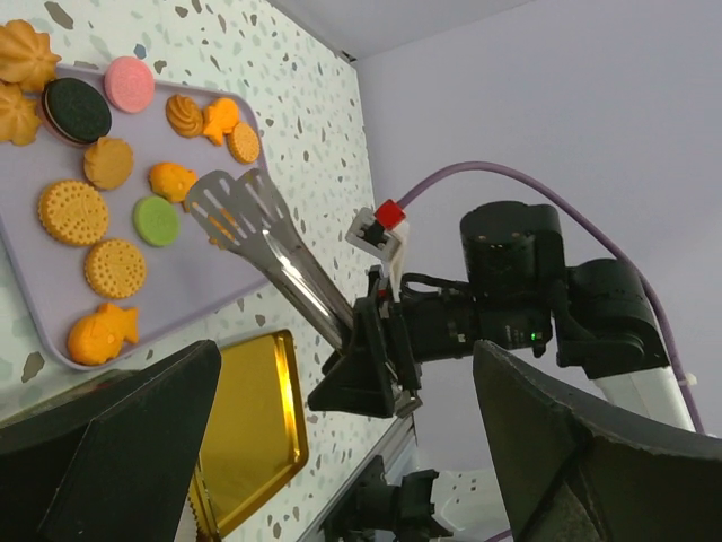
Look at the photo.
Would a sideways shift to the camera's right take the gripper toward or away from the orange cookie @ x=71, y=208?
Away from.
Would the orange cookie survive a crop that discards everything to the left of the gripper?
No.
Would turning the camera left reduce the error in centring the purple tray @ x=194, y=277?
Yes.
